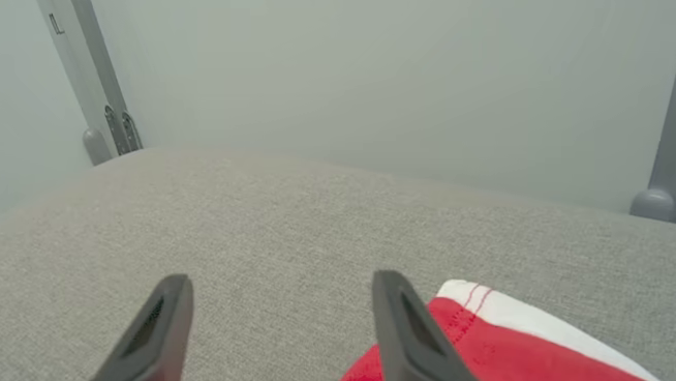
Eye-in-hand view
Is the separation between point (x=586, y=361) and the camera under 0.2 metres? Answer: Yes.
Quick check: how far is point (x=455, y=139) from point (x=22, y=293)? Tell me briefly. Answer: From point (x=455, y=139) to point (x=22, y=293) it is 0.550 metres.
I'd like the distance from the camera to point (x=22, y=293). Tell me briefly. Answer: The z-distance from the camera to point (x=22, y=293) is 0.320 metres.
Depth-wise, which is further back, point (x=238, y=158) or point (x=502, y=324)? Tell me briefly. Answer: Checking point (x=238, y=158) against point (x=502, y=324), the farther from the camera turns out to be point (x=238, y=158).
What distance separates point (x=526, y=34) from the camera? Tell me briefly. Answer: Point (x=526, y=34) sits 0.604 metres from the camera.
Can you tell if point (x=94, y=255) is closer to the camera than point (x=455, y=139)? Answer: Yes.
